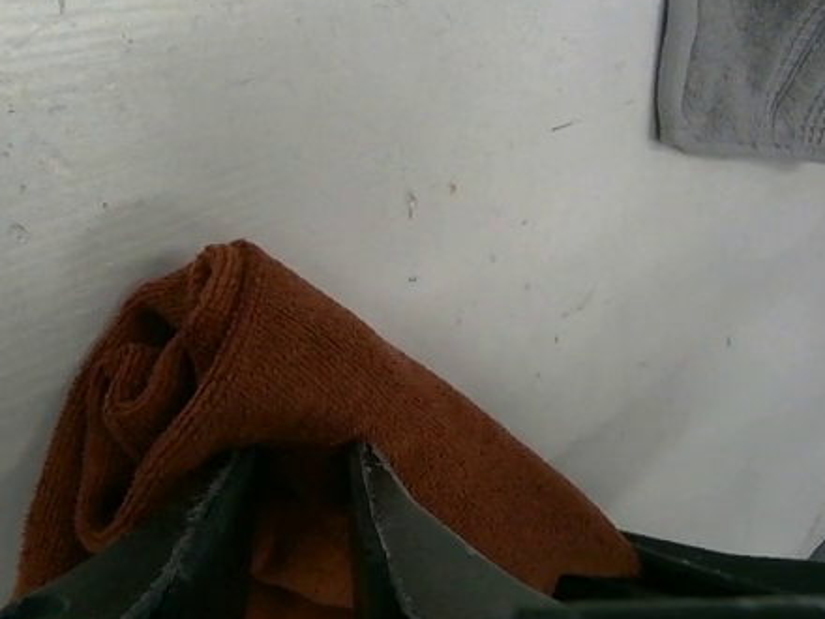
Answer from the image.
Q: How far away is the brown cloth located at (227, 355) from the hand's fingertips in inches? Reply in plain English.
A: Straight-line range from the fingertips to the brown cloth: 1.2 in.
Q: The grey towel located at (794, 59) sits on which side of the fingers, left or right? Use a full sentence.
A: Relative to my fingers, the grey towel is on my right.
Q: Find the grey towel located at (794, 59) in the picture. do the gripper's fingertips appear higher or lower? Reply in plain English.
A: In the picture, the gripper's fingertips appear lower than the grey towel located at (794, 59).
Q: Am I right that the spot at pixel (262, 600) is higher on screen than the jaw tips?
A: No.
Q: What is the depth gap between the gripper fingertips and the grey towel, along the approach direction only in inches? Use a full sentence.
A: The remaining forward travel before the fingers are even with the grey towel is 6.6 in.
